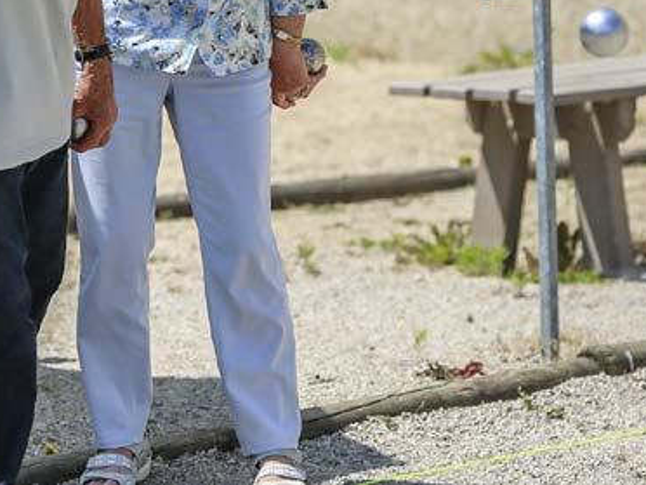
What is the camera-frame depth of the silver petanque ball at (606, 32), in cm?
1430.4
